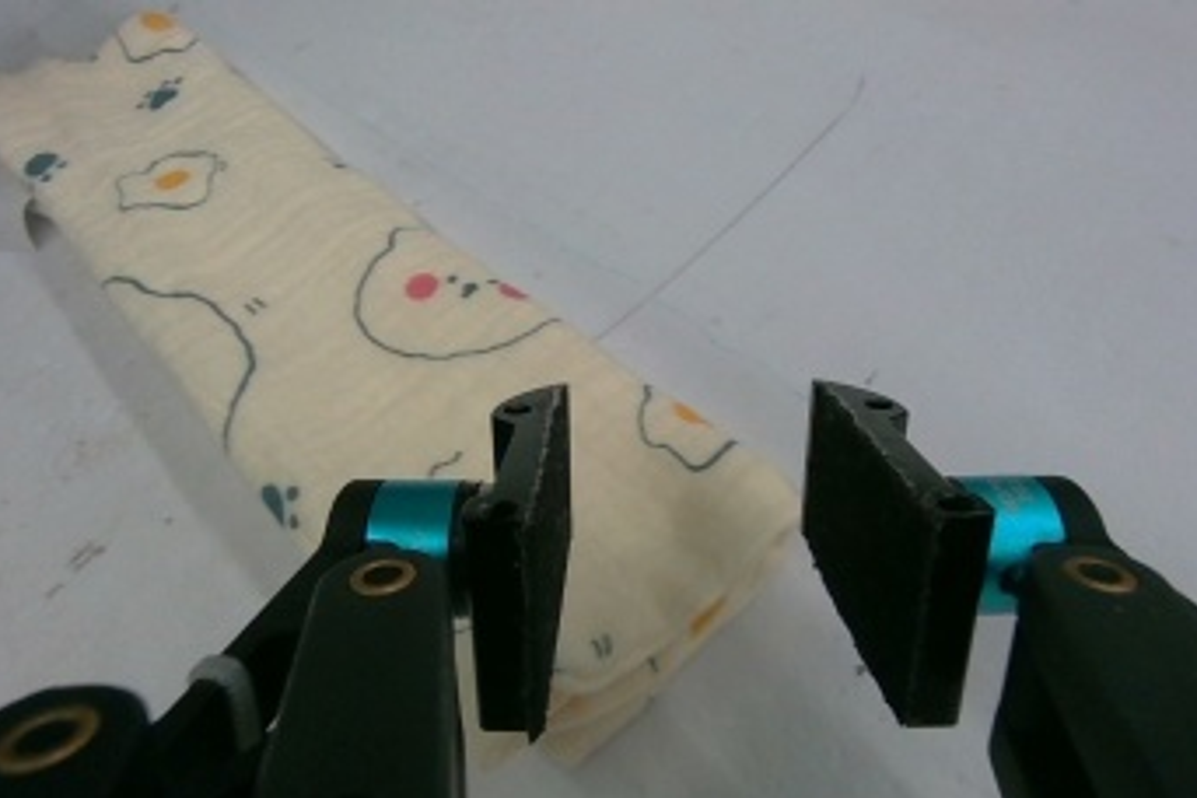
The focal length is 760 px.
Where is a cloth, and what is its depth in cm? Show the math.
Location: (348, 341)
Opposite edges: (250, 473), (442, 242)
Apparent size = √((442 − 250)² + (473 − 242)²) = 300 px
Real size ≈ 7.0 cm
Distance from the camera = focal length × real size ÷ apparent size = 760 × 7.0 ÷ 300 = 17.7 cm
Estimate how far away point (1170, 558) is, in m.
0.133
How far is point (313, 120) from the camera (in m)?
0.256
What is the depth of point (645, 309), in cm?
18.5
